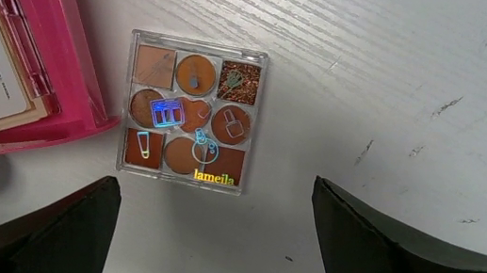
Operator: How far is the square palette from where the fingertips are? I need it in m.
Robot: roughly 0.054 meters
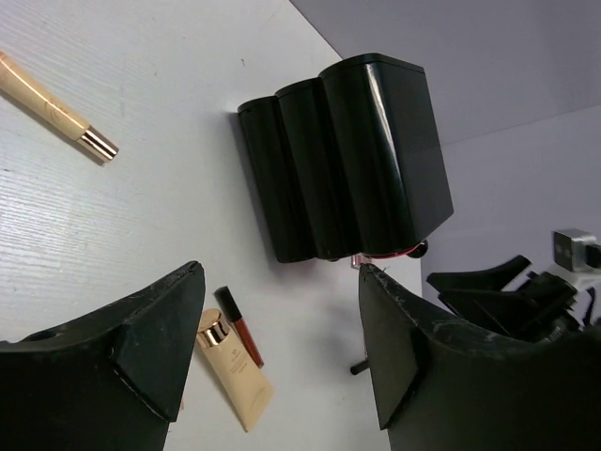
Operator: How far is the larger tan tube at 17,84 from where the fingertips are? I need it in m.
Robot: roughly 0.258 meters
